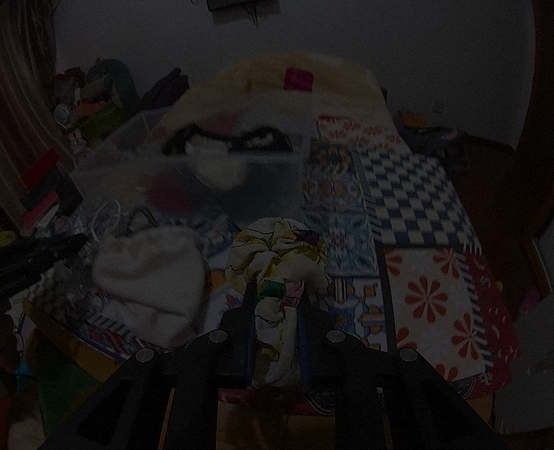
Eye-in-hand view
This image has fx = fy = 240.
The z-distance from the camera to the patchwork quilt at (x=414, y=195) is 23 centimeters.
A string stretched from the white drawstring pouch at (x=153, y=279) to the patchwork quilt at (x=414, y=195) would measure 26 centimeters.
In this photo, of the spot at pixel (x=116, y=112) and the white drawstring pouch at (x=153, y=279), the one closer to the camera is the white drawstring pouch at (x=153, y=279).
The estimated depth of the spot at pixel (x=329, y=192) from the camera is 24 centimeters.
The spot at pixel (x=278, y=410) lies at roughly 11 centimeters from the camera.
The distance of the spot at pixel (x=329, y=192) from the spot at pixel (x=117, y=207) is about 21 centimeters.
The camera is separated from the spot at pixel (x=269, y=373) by 9 centimeters.
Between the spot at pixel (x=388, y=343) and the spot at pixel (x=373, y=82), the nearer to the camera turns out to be the spot at pixel (x=388, y=343).
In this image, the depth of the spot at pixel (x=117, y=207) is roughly 20 centimeters.
